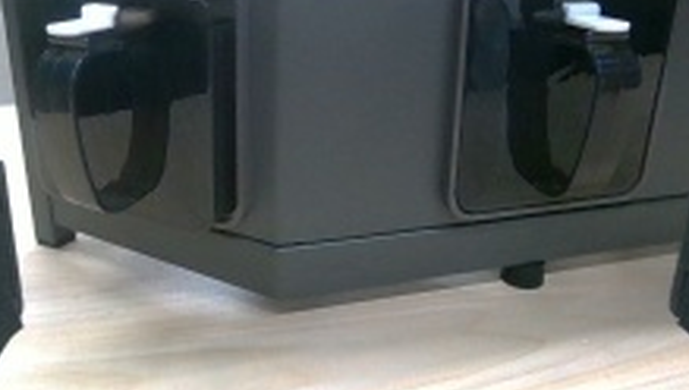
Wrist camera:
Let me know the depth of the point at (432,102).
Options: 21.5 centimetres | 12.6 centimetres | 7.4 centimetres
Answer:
21.5 centimetres
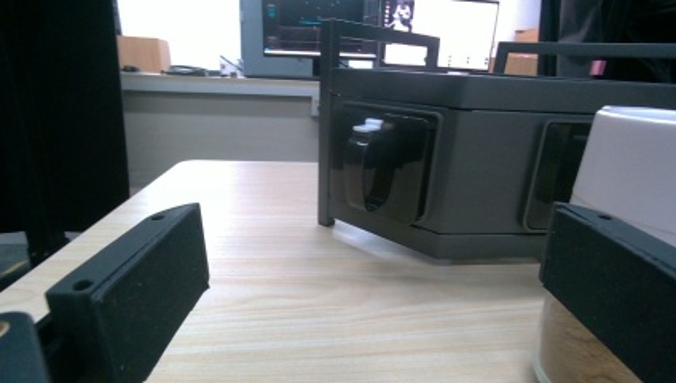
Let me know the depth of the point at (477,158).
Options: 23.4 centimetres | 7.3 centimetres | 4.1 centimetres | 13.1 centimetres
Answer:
23.4 centimetres
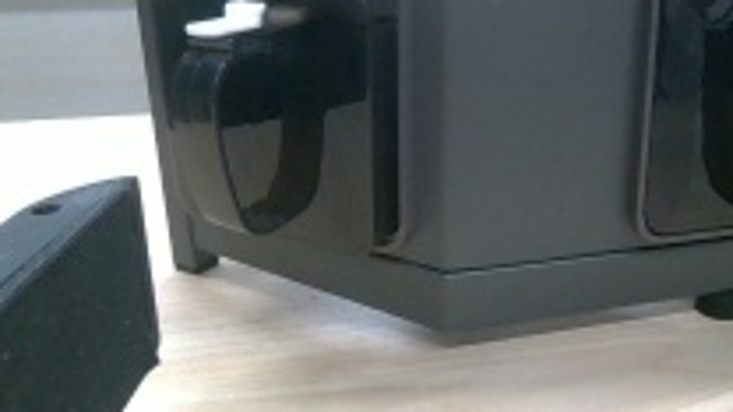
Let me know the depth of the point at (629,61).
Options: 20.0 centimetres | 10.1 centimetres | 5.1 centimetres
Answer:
20.0 centimetres
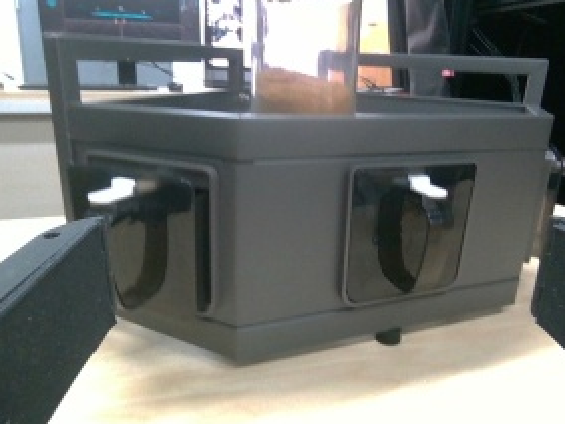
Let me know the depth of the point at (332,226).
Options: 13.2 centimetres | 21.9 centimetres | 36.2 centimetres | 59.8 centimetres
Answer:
21.9 centimetres
